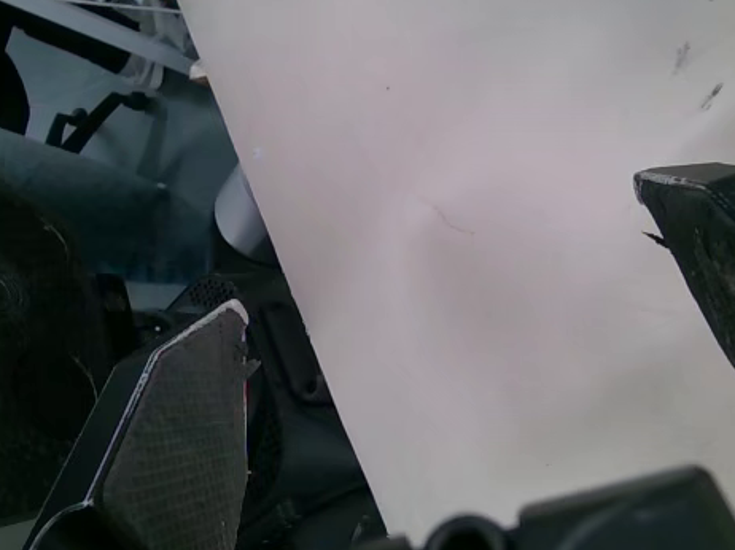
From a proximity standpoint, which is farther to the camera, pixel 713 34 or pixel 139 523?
pixel 713 34

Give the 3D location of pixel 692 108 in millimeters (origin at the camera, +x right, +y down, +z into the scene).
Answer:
(73, -37, 134)

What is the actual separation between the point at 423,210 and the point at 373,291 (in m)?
0.03

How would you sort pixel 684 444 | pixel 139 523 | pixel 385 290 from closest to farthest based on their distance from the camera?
pixel 139 523, pixel 684 444, pixel 385 290

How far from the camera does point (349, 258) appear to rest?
0.17m

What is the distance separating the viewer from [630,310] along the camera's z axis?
131mm

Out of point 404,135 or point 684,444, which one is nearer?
point 684,444

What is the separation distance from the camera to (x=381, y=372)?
0.16 m

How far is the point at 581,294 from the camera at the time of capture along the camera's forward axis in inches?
5.42

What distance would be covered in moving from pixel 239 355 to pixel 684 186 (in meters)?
0.07

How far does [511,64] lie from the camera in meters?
0.16

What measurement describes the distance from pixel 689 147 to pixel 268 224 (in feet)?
0.40

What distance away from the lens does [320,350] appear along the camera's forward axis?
17.3 centimetres

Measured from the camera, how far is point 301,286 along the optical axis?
7.16 inches

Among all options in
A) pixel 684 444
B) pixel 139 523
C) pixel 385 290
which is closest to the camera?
pixel 139 523

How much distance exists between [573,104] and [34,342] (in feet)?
0.51

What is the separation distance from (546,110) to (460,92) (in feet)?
0.09

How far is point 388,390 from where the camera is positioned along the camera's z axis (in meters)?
0.16

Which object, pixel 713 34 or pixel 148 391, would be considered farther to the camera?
pixel 713 34

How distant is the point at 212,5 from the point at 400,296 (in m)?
0.15

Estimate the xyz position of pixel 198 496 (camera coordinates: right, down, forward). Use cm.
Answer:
(-2.1, 2.8, 8.1)

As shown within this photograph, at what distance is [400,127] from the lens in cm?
17.8

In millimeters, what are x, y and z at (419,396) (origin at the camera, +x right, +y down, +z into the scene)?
(13, 29, 153)
